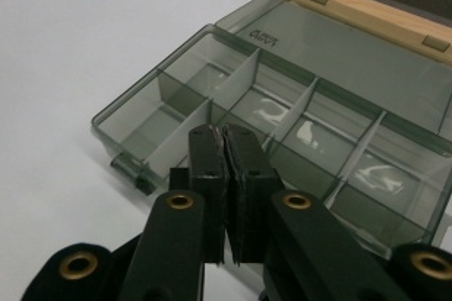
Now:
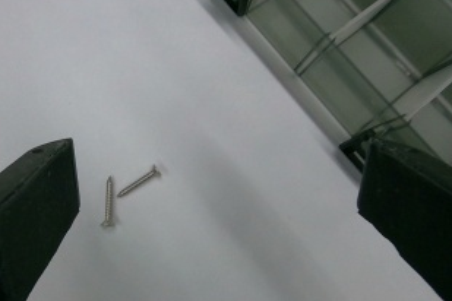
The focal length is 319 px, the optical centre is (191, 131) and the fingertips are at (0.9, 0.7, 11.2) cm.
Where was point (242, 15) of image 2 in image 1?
[148, 194]
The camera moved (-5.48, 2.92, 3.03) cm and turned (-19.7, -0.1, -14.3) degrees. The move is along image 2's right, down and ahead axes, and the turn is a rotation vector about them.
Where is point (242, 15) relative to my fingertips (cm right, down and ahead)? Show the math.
Match in image 1: (148, 194)
Lens distortion: small
Without the rotation = (148, 194) rotated by (19.7, 0.1, 14.3) degrees = (148, 72)
Shift in x = 148 − 242 = -94 px
Pixels from centre = 148 − 191 = -43 px
Depth = (focal length × move right − pixels from centre × move ahead) ÷ shift = (319 × (-5.48) − (-43) × 3.03) ÷ (-94) = (-1748.12 − (-130.29)) ÷ (-94) = -1617.83 ÷ (-94) = 17.2 cm
Right of the camera = (x − centre x) × depth ÷ focal length = (242 − 191) × 17.2 ÷ 319 = 2.7 cm
Down from the camera = (y − centre y) × depth ÷ focal length = (15 − 131) × 17.2 ÷ 319 = -6.3 cm
From the fingertips = (right, down, depth) − fingertips = (2.7, -6.3, 17.2) − (0.9, 0.7, 11.2) = (1.8, -7.0, 6.0) cm
If I closed now, would that point be between the fingertips? no
